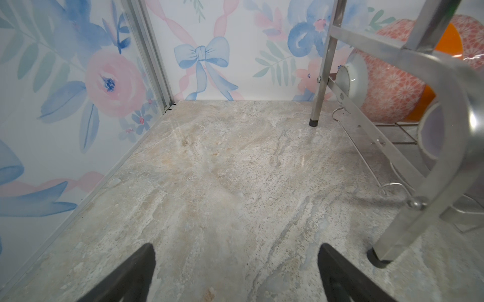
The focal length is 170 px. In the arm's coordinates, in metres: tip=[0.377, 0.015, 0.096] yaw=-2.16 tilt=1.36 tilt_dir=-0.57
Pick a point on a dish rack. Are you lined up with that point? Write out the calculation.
Dish rack: at (437, 199)
Where the gripper would land if lowered straight down: (244, 299)
Gap right in the image ≈ 0.120 m
Gap up in the image ≈ 0.020 m
Image right, in the arm's axes = (cos(yaw), sin(yaw)) = (cos(-2.16), sin(-2.16)) = (-0.556, -0.831)
Image up, in the arm's axes = (-sin(yaw), cos(yaw)) = (0.831, -0.556)
Move = gap right * image right + gap up * image up = 0.120 * (-0.556, -0.831) + 0.020 * (0.831, -0.556) = (-0.050, -0.111) m
New position = tip + move = (0.377, 0.015) + (-0.050, -0.111) = (0.327, -0.096) m
Length of the move = sqrt((-0.050)^2 + (-0.111)^2) = 0.122 m
Lined up (within 0.02 m)? 0.122 >= 0.02, so no
